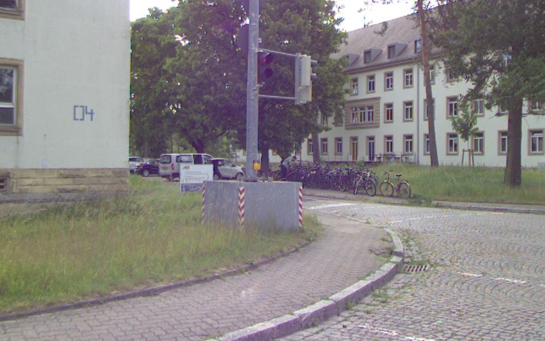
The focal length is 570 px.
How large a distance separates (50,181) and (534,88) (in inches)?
618

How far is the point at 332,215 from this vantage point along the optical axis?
14.9 metres

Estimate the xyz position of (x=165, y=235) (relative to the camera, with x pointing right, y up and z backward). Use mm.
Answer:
(-1459, -849, -7698)

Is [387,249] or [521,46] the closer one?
[387,249]

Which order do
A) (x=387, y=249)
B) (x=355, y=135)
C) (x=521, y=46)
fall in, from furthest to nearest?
1. (x=355, y=135)
2. (x=521, y=46)
3. (x=387, y=249)

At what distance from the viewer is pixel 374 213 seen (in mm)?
15923

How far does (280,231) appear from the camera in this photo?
9.97 metres

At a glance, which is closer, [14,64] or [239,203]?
[239,203]

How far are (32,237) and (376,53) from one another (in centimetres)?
6408

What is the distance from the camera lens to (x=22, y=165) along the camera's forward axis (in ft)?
56.2

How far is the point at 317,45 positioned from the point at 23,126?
2045 cm

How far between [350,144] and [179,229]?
64047 millimetres

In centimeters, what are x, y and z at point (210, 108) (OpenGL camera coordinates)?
(-341, 332, -3102)

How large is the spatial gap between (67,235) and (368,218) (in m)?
8.75

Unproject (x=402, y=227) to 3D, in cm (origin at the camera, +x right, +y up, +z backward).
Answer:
(293, -124, -1301)

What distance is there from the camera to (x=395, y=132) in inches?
2504

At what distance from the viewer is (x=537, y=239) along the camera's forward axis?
35.4ft

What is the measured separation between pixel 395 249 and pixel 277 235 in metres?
2.12

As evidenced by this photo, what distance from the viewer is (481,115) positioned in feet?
178

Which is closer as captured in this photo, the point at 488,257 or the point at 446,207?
the point at 488,257

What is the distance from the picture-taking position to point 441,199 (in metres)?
19.8

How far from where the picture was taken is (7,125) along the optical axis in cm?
1689

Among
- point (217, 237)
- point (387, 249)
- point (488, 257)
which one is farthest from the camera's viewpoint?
point (387, 249)
